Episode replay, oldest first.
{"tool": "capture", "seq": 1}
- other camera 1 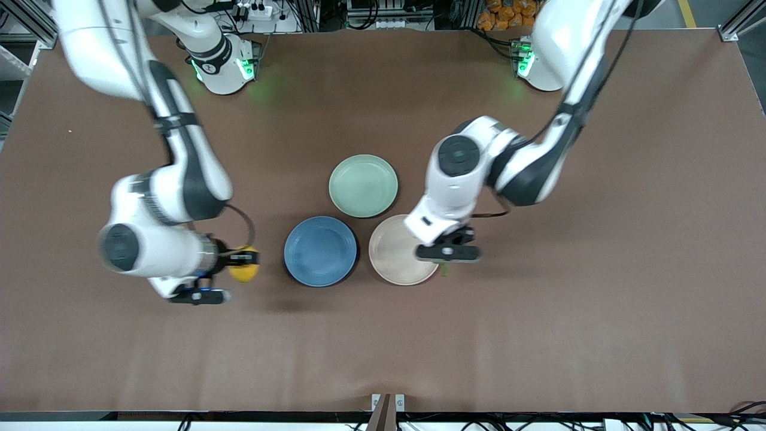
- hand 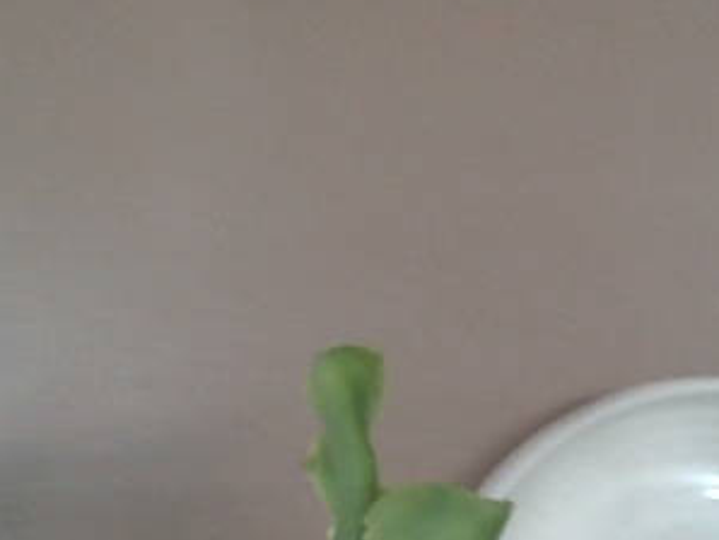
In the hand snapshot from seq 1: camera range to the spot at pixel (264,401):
34.3cm
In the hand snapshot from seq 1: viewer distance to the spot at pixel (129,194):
36.0cm
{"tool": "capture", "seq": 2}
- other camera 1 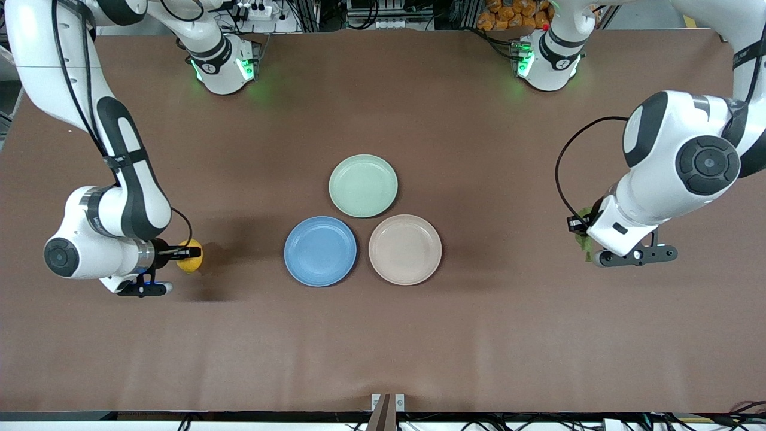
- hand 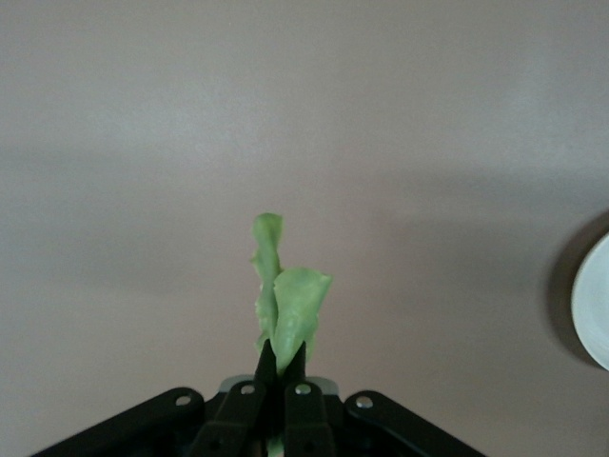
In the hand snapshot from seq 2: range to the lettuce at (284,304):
14.7cm
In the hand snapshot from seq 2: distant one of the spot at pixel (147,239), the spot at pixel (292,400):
the spot at pixel (147,239)
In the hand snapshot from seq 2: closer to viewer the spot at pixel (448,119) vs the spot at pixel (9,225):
the spot at pixel (448,119)
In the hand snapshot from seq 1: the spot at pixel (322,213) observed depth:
34.8cm
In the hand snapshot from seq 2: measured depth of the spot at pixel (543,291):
40.8cm
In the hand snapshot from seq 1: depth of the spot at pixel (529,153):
33.9cm
